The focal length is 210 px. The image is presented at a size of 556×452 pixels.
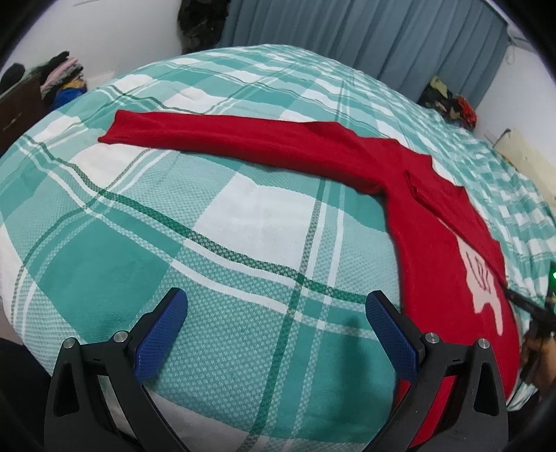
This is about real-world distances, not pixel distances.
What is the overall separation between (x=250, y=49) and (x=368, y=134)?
2.172 ft

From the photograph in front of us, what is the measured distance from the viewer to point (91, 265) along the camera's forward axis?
91mm

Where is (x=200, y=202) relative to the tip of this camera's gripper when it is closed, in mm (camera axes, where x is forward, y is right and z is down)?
(17, -53, -55)

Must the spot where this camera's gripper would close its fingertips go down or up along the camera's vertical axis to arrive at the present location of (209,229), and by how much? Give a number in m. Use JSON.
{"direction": "up", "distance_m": 0.035}

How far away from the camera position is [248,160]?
0.632 ft

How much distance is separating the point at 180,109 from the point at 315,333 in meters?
0.308

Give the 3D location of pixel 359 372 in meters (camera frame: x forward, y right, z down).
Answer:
(0.095, 0.048, 0.080)

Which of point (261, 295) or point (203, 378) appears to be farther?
point (261, 295)

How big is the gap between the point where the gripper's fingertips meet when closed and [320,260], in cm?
3.4

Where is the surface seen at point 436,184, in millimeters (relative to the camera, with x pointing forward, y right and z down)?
(295, 285, -81)

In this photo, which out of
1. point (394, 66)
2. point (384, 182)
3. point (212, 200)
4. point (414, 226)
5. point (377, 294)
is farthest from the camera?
point (394, 66)

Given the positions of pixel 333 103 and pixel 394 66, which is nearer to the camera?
pixel 333 103

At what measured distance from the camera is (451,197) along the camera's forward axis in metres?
0.303

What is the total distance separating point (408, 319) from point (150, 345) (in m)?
0.106

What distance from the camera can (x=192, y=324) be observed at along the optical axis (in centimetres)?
9.4

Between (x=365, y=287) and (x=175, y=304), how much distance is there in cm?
11.4

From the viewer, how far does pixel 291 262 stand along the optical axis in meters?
0.132

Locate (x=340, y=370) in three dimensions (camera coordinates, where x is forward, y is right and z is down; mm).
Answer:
(95, 36, 76)

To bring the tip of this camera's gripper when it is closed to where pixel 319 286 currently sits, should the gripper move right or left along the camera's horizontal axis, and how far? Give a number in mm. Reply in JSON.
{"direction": "right", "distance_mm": 27}

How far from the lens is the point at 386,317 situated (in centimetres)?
8.2

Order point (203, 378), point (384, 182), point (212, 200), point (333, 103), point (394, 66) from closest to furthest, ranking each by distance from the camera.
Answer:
point (203, 378)
point (212, 200)
point (384, 182)
point (333, 103)
point (394, 66)

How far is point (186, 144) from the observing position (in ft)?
0.600

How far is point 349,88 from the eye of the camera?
0.531 m

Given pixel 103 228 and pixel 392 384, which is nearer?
pixel 392 384

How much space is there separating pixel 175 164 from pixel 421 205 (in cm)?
27.2

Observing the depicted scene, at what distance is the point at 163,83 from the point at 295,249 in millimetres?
374

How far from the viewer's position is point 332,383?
0.295ft
